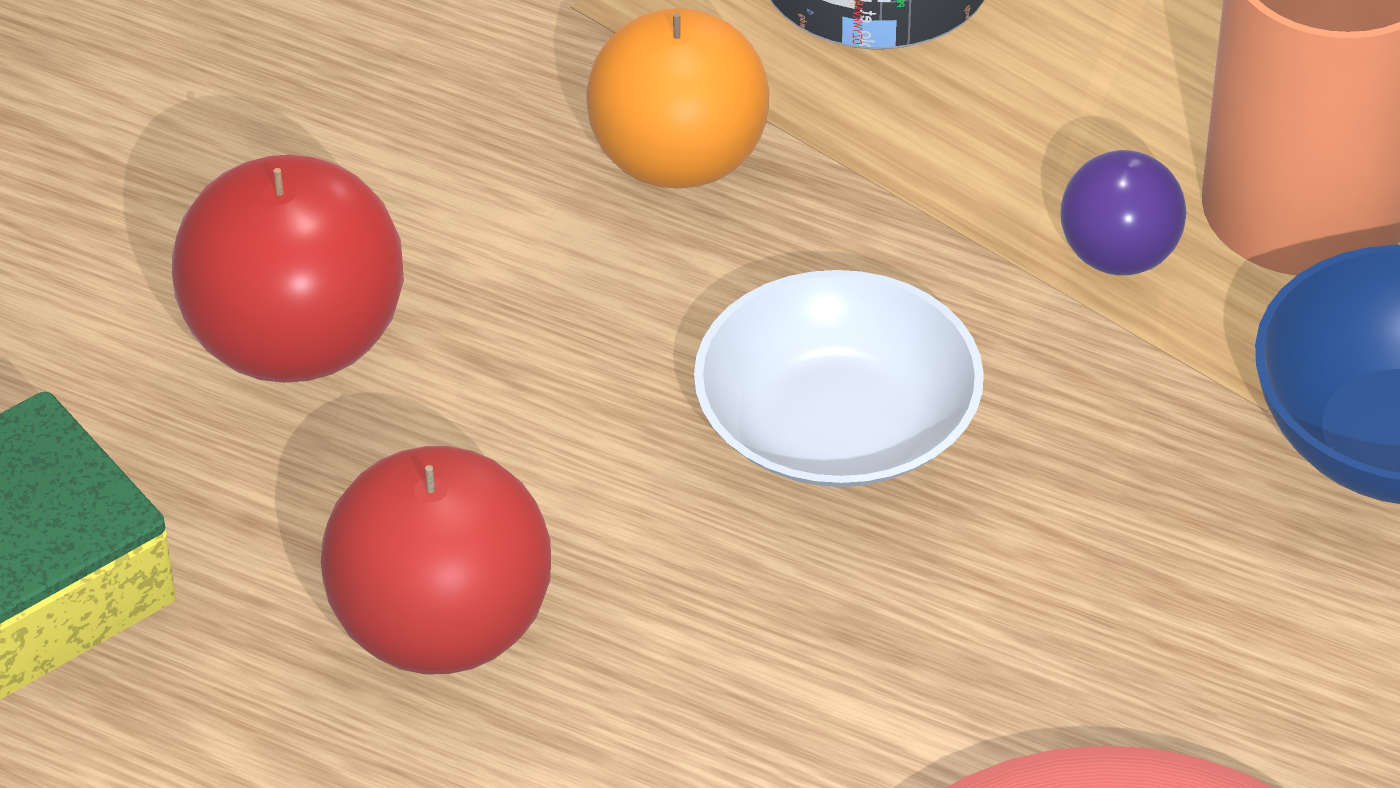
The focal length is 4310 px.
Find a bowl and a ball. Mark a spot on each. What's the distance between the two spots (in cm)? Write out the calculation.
Bowl: pixel (838, 377), depth ~ 144.7 cm
Ball: pixel (1123, 212), depth ~ 145.2 cm
Difference in the image plane ~ 11.1 cm
Depth difference = 145.2 - 144.7 = 0.5 cm
Straight-line distance = sqrt(difference in the image plane**2 + depth difference**2) = sqrt(11.1**2 + 0.5**2) = 11.1 cm
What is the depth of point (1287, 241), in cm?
147.2
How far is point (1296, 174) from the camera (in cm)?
144.8
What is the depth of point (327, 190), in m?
1.417
